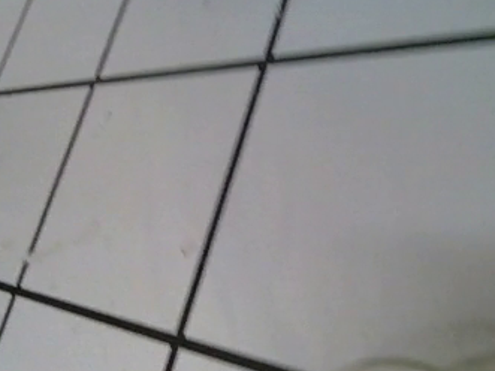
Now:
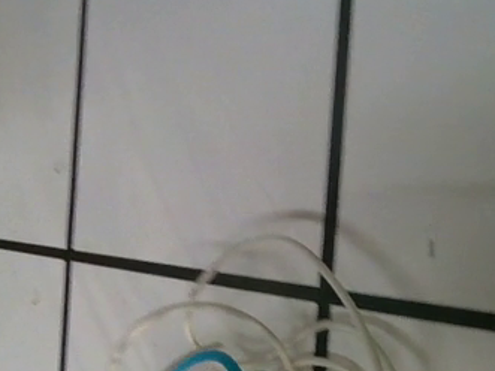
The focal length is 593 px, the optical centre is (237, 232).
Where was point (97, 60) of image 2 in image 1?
[258, 153]
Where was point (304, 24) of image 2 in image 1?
out of view
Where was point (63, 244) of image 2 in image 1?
[173, 328]
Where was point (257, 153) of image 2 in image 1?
[439, 271]
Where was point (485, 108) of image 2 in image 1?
out of view
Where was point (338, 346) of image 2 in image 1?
out of view
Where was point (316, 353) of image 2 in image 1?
out of view
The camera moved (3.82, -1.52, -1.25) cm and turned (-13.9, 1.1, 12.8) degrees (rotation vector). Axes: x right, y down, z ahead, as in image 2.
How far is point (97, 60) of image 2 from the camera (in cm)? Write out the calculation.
Same point in image 1: (258, 153)
Lens distortion: small
With the camera's turn undone = (258, 153) rotated by (13.9, -1.1, -12.8) degrees = (212, -2)
Shift in x = 212 - 97 = 115 px
Pixels from centre = 212 - 237 = -25 px
Depth = (focal length * move right - pixels from centre * move ahead) / shift = (593 * 3.82 - (-25) * (-1.25)) / 115 = (2265.26 - 31.25) / 115 = 2234.01 / 115 = 19.4 cm
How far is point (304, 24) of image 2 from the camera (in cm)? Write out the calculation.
Same point in image 1: out of view, so can't triangulate
Depth by eye ≈ 14.5 cm
